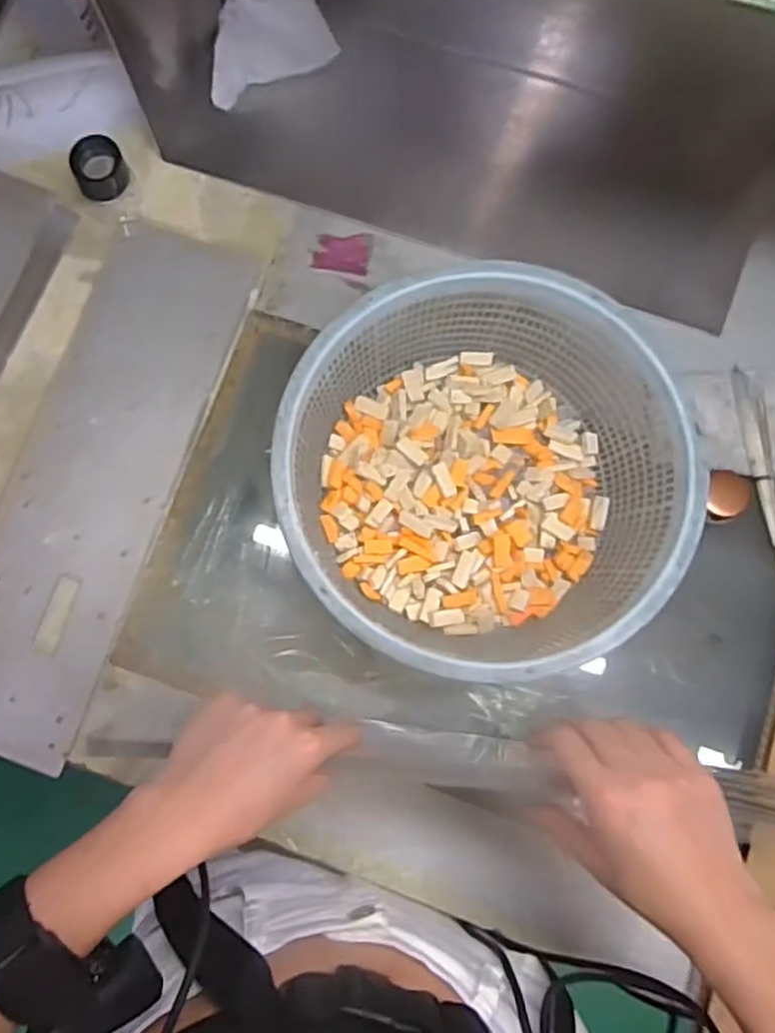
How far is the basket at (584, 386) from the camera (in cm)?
47.0
